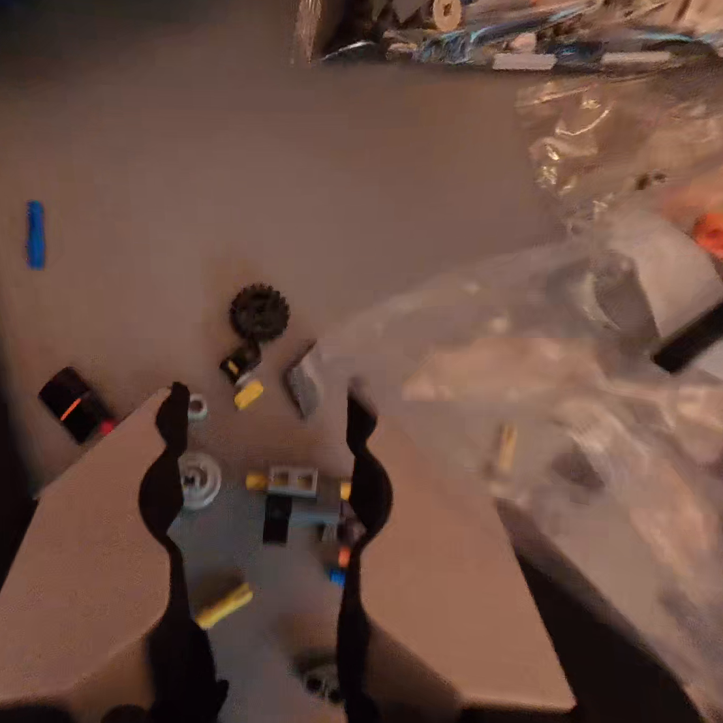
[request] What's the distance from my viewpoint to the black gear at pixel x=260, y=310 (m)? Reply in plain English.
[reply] 0.190 m, roughly.
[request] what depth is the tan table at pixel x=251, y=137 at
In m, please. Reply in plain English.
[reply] Estimated at 0.211 m.
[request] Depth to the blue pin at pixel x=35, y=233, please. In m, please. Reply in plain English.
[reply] About 0.181 m.
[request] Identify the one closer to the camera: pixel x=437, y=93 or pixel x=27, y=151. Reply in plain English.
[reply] Pixel x=27, y=151 is nearer.
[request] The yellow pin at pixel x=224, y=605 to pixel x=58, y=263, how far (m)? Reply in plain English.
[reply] I'd say 0.138 m.
